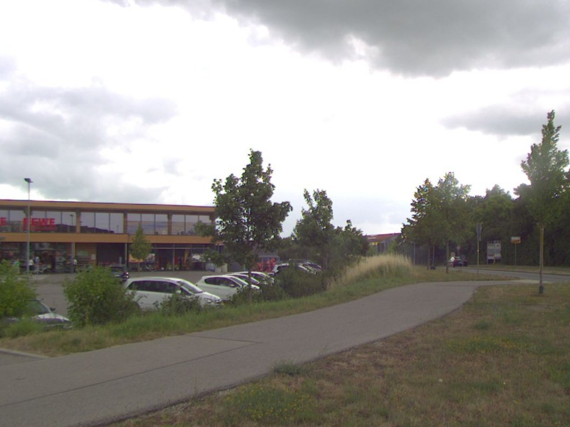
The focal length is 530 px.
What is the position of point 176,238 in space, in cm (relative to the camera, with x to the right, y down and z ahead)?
(-1292, 290, 6573)

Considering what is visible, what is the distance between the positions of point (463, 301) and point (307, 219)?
2233 cm

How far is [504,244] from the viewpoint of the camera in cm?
6748

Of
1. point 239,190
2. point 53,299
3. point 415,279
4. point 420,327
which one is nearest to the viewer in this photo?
point 420,327

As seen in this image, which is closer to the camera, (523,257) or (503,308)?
(503,308)

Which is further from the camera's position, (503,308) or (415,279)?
(415,279)

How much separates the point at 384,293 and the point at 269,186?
18.2 ft

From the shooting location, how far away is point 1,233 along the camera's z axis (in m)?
58.3

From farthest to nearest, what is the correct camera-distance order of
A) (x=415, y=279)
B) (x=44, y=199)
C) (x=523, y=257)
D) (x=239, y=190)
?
1. (x=44, y=199)
2. (x=523, y=257)
3. (x=415, y=279)
4. (x=239, y=190)

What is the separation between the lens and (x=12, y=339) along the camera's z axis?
8.64 m

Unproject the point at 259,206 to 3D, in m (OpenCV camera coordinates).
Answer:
(-0.86, -0.23, 18.94)

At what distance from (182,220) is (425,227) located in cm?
4547

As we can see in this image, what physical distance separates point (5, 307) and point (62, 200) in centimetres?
5698

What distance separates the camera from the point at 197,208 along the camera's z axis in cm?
7031

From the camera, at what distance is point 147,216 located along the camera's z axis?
71.0m

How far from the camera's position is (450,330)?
823 centimetres

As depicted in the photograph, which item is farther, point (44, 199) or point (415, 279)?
point (44, 199)

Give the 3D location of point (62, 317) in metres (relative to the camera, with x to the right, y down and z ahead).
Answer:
(-5.11, 2.34, 12.77)

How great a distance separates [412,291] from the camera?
1685cm

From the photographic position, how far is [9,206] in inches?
2622

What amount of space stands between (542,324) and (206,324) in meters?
6.03

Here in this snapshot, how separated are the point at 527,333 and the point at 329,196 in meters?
28.1

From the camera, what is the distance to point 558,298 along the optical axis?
13510mm
